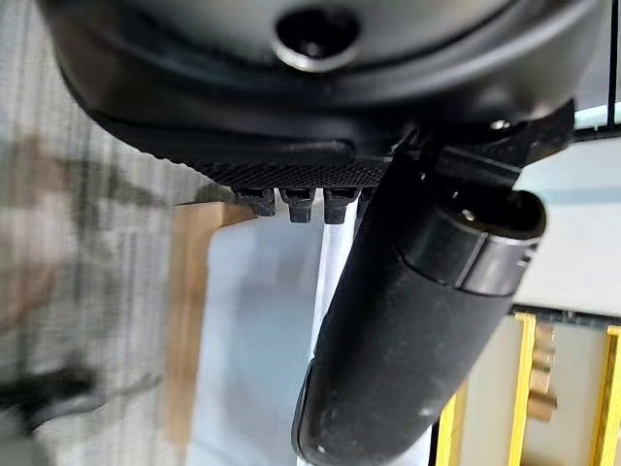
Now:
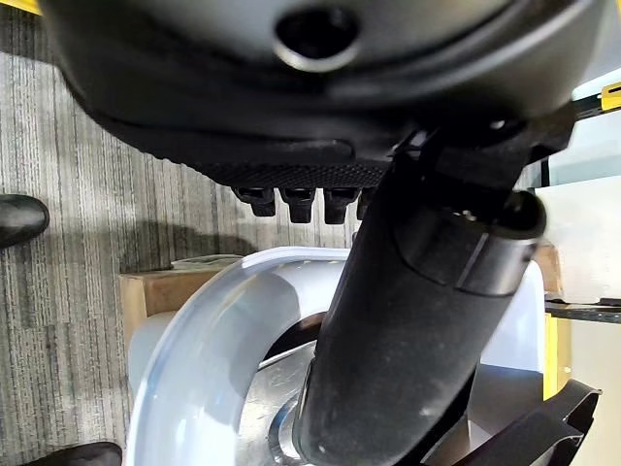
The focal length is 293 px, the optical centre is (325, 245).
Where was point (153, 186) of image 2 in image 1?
hidden
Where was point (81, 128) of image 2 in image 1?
hidden
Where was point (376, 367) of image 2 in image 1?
on the gripper
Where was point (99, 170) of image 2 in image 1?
hidden
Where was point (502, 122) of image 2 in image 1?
on the gripper
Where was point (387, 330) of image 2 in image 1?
on the gripper
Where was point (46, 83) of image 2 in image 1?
hidden
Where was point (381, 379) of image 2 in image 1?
on the gripper
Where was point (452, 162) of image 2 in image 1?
on the gripper
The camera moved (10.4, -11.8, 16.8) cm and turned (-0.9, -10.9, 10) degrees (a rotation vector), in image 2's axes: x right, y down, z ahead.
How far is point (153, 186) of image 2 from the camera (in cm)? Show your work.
Same point in image 1: hidden, so can't triangulate
Depth ≈ 56.1 cm
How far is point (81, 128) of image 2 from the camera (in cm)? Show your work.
Same point in image 1: hidden, so can't triangulate
Depth ≈ 49.7 cm
